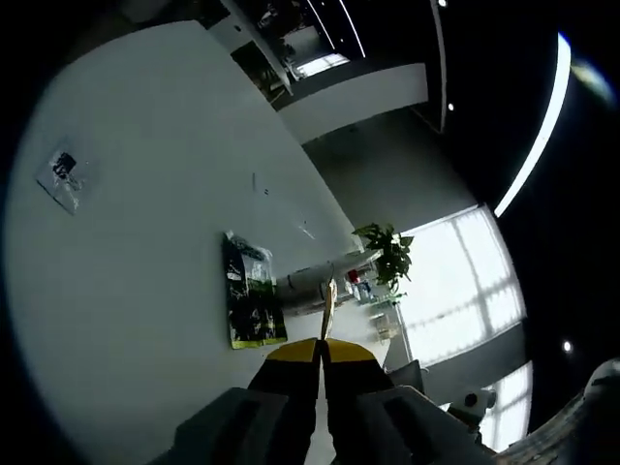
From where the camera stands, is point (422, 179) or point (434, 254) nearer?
point (434, 254)

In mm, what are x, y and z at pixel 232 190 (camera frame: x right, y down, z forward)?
(-145, -91, 310)

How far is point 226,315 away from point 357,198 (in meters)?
2.757

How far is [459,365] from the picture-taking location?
5.699 ft

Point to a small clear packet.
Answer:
(64, 176)

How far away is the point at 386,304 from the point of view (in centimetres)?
127.1

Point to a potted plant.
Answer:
[387, 257]

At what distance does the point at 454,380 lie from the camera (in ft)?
5.547

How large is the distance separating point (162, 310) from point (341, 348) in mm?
159

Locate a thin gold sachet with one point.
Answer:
(327, 308)

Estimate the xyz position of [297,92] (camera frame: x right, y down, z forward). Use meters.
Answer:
(-0.267, -1.921, 2.037)

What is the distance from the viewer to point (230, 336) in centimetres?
20.3

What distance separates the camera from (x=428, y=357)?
196.0 cm

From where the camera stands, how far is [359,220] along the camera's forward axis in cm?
269.9

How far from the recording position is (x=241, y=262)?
271mm

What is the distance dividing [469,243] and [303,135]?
2.634 meters

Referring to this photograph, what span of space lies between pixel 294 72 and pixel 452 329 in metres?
5.871

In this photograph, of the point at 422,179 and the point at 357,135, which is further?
the point at 357,135

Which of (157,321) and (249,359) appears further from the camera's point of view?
(249,359)

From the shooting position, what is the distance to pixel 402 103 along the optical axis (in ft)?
7.037

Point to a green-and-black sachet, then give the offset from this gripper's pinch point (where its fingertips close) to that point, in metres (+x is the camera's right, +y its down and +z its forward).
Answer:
[251, 305], offset (-0.088, 0.030, 0.131)

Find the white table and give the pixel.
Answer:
(125,291)
